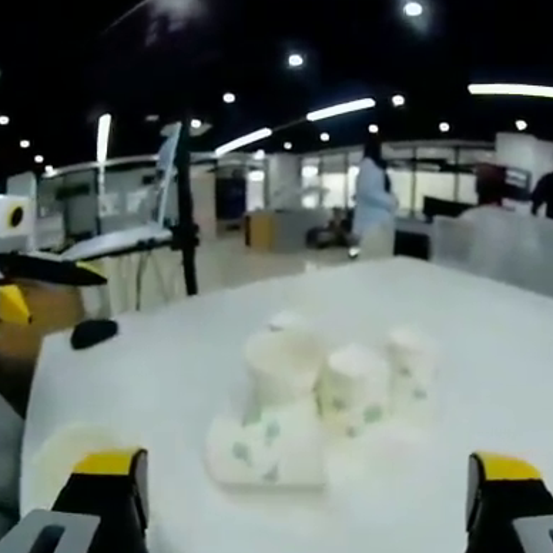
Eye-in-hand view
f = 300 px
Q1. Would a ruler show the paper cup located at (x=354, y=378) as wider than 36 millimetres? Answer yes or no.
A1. Yes.

